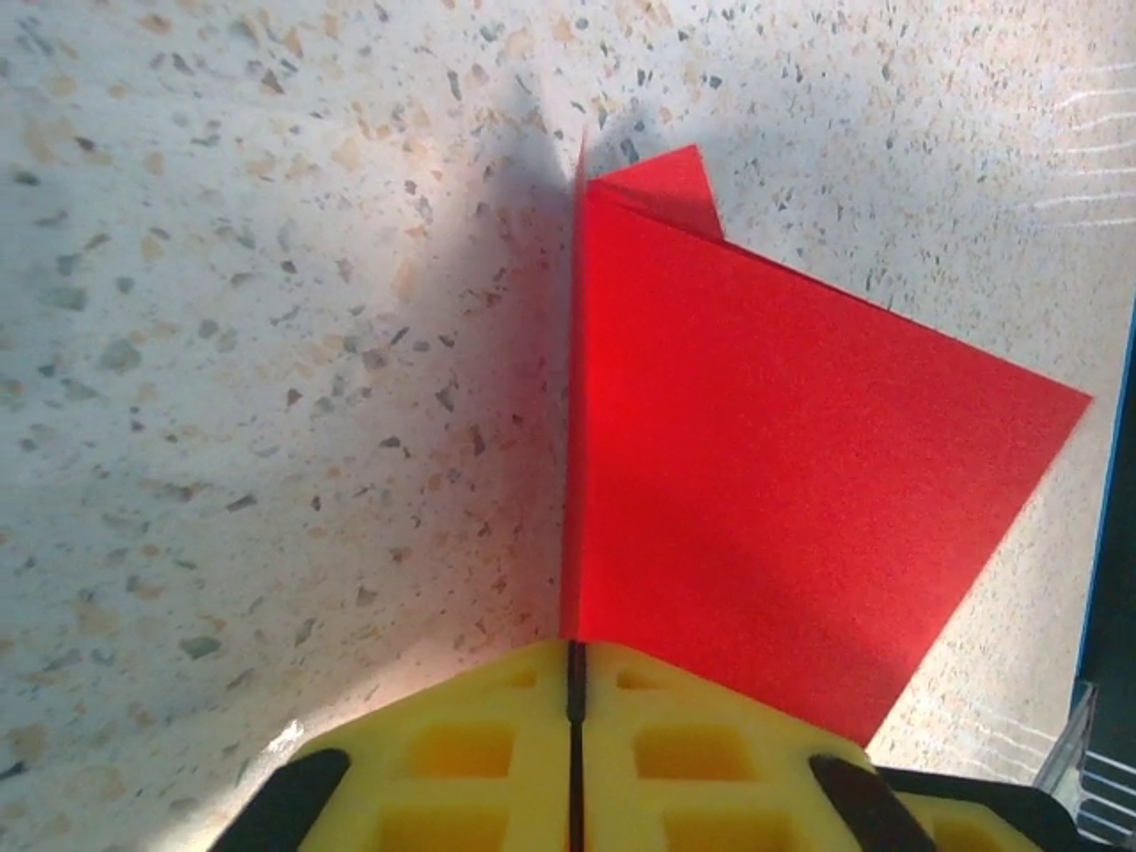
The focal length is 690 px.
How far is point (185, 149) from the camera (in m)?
0.073
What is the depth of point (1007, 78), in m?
0.234
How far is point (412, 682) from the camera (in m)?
0.103
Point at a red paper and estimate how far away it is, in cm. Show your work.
Pixel: (803, 469)
Edge pixels: (576, 359), (960, 598)
Span in pixels = sqrt((960 - 576)**2 + (598 - 359)**2) = 452 px
Actual span ~ 7.0 cm
Distance from the camera = focal length * actual span / span in pixels = 690 * 7.0 / 452 = 10.7 cm
